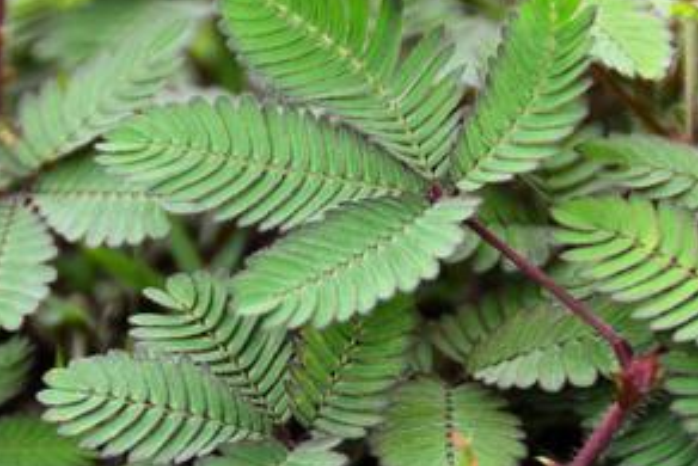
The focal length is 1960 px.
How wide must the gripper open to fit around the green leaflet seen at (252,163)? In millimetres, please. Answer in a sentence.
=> The green leaflet seen at (252,163) has a width of 17mm.
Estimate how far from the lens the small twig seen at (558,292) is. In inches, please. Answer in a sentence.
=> The camera sees the small twig seen at (558,292) at a depth of 10.9in.
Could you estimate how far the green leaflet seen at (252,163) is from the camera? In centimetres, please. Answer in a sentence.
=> The depth of the green leaflet seen at (252,163) is 27.7cm.
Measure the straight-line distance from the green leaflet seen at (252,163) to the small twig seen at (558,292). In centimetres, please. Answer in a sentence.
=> The green leaflet seen at (252,163) and the small twig seen at (558,292) are 4.7cm apart.
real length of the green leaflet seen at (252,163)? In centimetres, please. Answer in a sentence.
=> The actual length of the green leaflet seen at (252,163) is close to 4.6cm.
